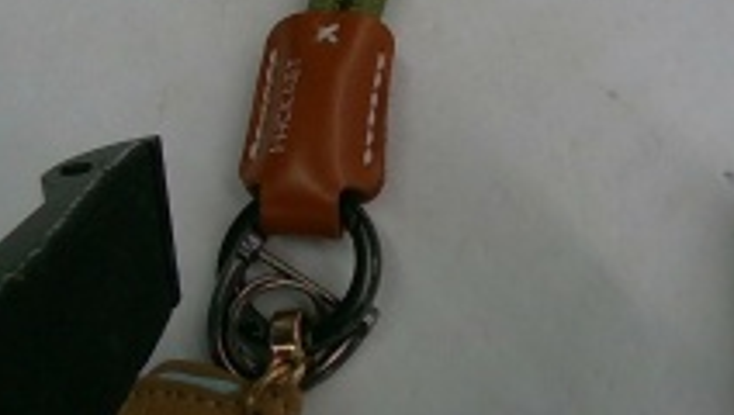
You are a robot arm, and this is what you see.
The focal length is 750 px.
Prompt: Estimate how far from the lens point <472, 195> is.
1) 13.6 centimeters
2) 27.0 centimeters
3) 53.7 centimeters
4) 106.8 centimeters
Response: 1)

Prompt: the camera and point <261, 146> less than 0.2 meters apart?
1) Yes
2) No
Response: 1)

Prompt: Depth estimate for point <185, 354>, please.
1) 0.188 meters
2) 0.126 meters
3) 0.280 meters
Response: 2)

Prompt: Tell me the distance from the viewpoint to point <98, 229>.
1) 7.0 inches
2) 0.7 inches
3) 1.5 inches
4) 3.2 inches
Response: 4)

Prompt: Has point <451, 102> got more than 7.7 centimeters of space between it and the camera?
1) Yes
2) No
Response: 1)

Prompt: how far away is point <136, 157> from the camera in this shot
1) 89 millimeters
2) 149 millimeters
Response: 1)

